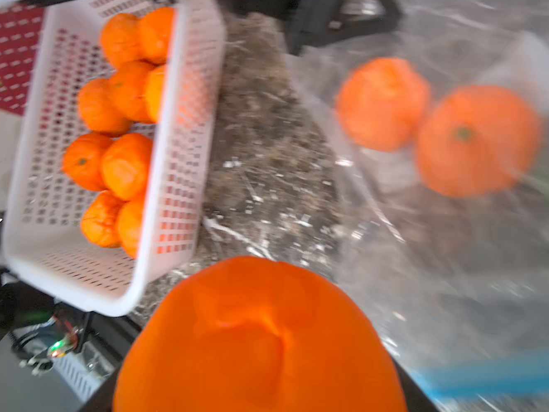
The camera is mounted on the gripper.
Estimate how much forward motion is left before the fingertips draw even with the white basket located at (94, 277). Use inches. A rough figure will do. about 6 in
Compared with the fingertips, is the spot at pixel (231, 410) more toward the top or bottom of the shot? bottom
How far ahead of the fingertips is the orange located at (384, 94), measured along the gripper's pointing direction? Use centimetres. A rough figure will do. about 15 cm
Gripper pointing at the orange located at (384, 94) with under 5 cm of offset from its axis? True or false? false
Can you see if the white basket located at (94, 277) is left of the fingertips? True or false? true
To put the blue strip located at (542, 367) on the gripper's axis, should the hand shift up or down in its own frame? down
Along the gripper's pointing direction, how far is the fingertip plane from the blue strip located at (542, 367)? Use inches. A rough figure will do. about 2 in
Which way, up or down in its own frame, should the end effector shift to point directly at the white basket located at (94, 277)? down
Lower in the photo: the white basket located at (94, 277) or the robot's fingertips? the robot's fingertips
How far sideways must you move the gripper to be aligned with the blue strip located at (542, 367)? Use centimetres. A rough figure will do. right 19 cm
